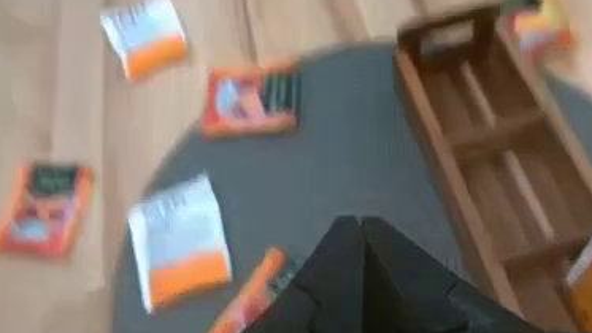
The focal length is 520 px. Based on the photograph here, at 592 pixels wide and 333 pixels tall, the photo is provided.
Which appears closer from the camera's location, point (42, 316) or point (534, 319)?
point (534, 319)

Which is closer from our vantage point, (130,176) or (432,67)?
(432,67)

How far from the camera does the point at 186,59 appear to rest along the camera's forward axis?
447 millimetres

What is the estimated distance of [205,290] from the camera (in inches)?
13.63

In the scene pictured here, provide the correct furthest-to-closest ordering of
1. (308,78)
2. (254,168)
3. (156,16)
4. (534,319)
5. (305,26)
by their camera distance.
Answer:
(156,16), (305,26), (308,78), (254,168), (534,319)

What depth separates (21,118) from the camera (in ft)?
1.486

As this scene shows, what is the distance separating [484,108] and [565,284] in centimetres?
13.1

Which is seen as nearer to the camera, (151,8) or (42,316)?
(42,316)

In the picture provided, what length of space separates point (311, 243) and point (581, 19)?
0.272 meters

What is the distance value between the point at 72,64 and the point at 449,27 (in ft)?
1.099

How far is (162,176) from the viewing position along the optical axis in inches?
15.54

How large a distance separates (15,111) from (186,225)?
0.704ft

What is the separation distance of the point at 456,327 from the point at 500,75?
324 mm

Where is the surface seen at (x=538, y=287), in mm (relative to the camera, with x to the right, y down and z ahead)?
(143, 71, 299)

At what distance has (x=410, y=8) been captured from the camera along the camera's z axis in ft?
1.396

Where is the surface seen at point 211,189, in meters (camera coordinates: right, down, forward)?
(-0.060, 0.016, 0.375)

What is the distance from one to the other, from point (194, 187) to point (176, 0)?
0.674 ft

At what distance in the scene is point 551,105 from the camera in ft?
1.001

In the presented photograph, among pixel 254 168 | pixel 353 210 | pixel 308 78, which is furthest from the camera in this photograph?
pixel 308 78

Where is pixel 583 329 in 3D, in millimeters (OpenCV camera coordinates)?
(159, 90, 280)

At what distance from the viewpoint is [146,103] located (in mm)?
433

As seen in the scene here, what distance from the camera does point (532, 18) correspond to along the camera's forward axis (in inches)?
15.12

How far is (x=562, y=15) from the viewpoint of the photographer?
0.379m
